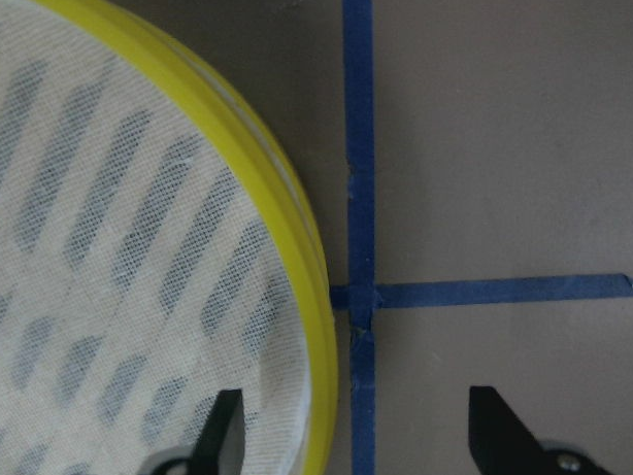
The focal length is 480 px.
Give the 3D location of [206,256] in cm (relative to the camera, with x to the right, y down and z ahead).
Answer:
(-3.4, 0.6, 15.0)

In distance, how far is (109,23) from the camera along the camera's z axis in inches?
3.99

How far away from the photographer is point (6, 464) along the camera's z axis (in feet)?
0.560

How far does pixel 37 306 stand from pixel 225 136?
9.7 centimetres

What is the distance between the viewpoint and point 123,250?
0.151m

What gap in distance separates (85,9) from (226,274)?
0.081m

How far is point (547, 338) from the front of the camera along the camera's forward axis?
0.191 m

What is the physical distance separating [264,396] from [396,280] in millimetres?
64

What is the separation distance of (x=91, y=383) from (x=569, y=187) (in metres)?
0.183

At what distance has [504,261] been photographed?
0.596ft

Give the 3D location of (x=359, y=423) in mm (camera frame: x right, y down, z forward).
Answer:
(18, 77, 199)

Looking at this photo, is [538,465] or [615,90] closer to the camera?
[538,465]

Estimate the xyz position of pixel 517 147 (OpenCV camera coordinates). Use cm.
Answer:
(7.1, -3.2, 17.0)

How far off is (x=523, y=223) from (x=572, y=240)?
0.021m

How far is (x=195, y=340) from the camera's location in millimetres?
159

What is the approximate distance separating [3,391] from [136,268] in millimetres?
67

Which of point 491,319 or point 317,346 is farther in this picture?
point 491,319

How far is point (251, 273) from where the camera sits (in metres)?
0.151

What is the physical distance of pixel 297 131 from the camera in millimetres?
166

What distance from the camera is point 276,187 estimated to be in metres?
0.113

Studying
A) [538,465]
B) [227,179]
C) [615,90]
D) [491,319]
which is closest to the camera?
[538,465]

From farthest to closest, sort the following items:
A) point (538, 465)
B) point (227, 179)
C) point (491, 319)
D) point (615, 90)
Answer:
point (491, 319)
point (615, 90)
point (227, 179)
point (538, 465)

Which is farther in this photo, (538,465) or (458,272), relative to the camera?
(458,272)
